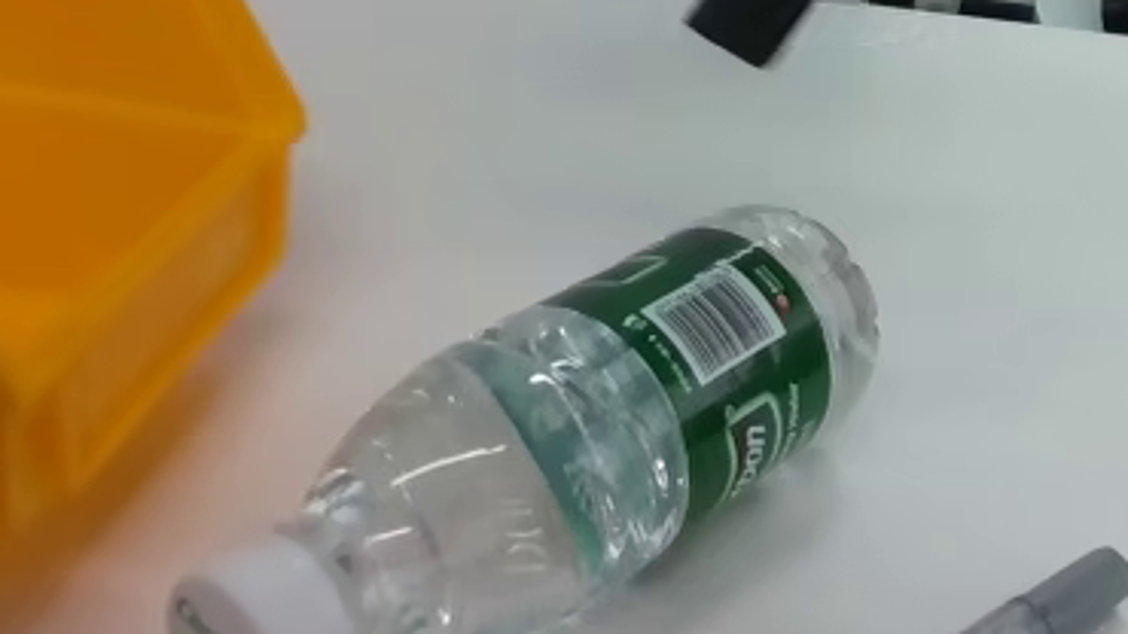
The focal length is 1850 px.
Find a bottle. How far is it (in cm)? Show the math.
Pixel: (507, 489)
Opposite edges: (452, 349), (596, 597)
Span in the image = sqrt((596 - 452)^2 + (597 - 349)^2) = 287 px
True span: about 5.6 cm
Distance = focal length * true span / span in the image = 1850 * 5.6 / 287 = 36.1 cm
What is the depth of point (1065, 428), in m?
0.48
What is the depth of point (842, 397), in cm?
43.6
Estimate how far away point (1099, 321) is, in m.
0.54
